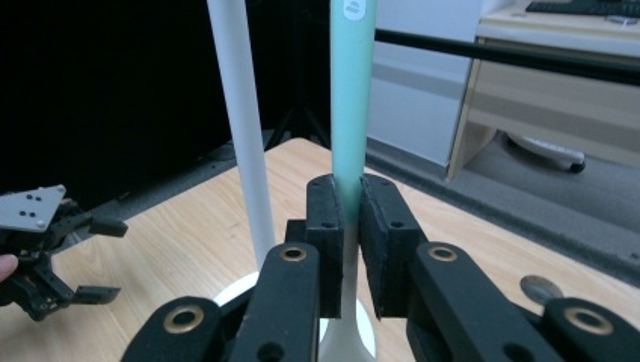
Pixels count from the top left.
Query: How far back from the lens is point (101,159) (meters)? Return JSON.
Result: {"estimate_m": 1.336}
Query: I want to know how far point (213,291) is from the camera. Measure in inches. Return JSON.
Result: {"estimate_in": 16.8}
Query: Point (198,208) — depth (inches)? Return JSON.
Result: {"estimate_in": 22.2}
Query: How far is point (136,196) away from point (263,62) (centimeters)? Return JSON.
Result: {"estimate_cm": 91.5}
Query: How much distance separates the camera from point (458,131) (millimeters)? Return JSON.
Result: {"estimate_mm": 1470}
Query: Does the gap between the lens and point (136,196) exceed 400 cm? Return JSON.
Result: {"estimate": false}
